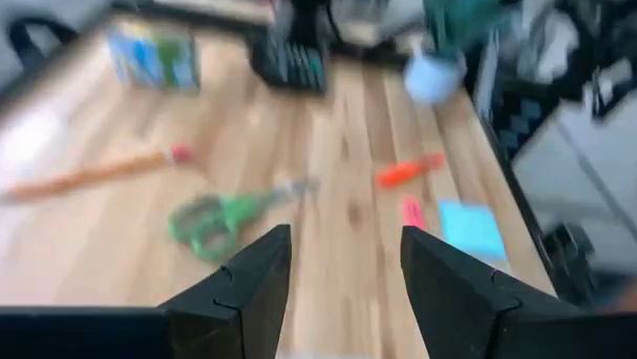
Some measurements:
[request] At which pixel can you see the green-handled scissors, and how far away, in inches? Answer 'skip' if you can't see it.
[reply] (227, 214), 15.4 inches
